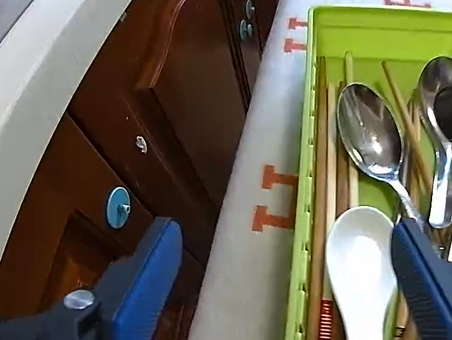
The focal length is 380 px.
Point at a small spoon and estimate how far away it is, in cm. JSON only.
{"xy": [367, 125], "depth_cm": 23.3}
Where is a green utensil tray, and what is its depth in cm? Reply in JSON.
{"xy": [405, 37], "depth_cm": 27.6}
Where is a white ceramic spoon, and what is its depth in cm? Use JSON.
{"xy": [357, 251], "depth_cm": 19.1}
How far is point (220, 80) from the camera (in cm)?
58.0
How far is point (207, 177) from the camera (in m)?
0.543
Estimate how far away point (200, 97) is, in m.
0.502
